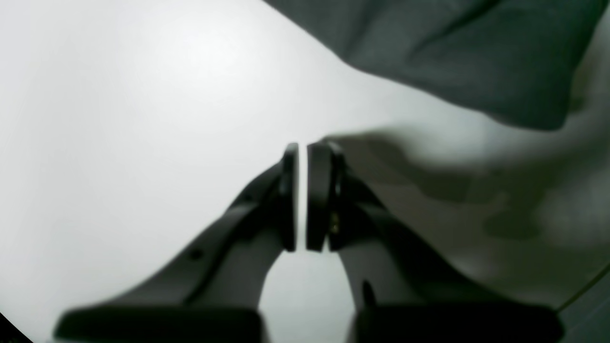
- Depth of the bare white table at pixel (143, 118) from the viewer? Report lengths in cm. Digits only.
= 13.0
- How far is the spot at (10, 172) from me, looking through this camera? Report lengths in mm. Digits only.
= 164
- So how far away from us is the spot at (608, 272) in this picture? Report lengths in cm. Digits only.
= 12.2
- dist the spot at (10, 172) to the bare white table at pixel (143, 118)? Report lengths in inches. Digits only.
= 4.7
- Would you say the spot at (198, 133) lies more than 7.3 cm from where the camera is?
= yes
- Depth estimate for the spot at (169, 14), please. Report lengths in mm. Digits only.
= 106
